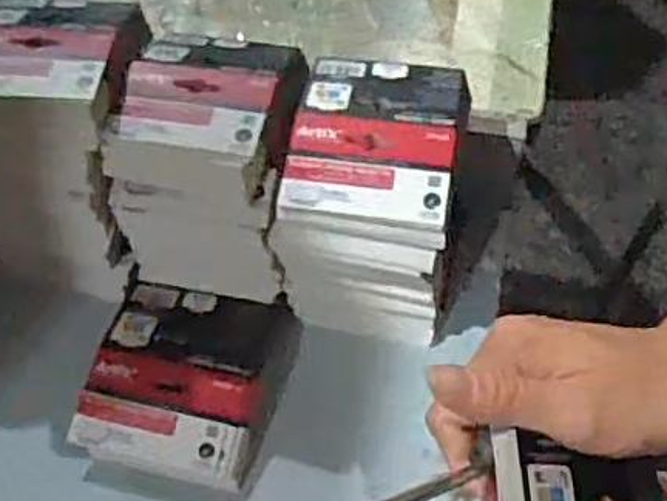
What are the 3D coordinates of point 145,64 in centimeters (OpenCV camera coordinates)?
(-12.2, -12.1, 57.3)

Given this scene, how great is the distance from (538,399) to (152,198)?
1.087 feet

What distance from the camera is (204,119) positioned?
0.548 meters

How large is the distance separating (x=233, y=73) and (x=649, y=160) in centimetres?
108.2

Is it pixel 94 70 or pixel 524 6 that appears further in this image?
pixel 524 6

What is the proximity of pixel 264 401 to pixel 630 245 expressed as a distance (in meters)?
0.928

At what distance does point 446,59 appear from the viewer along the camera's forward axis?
68.8 centimetres

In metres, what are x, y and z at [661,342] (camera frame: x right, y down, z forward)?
(0.120, 0.034, 0.324)

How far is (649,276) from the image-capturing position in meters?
1.354

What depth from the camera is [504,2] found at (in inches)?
28.16

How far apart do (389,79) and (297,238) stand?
0.120 m

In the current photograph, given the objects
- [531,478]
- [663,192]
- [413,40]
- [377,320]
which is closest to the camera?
[531,478]

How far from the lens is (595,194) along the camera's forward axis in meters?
1.456

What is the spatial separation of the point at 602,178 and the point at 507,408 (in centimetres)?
124.5

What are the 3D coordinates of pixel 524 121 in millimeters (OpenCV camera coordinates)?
(137, -92, 634)

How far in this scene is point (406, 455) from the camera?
0.575m

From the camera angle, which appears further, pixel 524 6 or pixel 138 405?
pixel 524 6

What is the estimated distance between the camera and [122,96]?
0.555 meters

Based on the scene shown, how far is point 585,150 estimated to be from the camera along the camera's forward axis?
59.24 inches

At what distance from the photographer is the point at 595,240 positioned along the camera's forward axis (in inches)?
55.83

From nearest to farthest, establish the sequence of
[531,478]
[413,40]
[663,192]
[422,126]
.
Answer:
1. [531,478]
2. [422,126]
3. [413,40]
4. [663,192]

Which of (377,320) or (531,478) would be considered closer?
(531,478)

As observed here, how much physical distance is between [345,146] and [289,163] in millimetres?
35
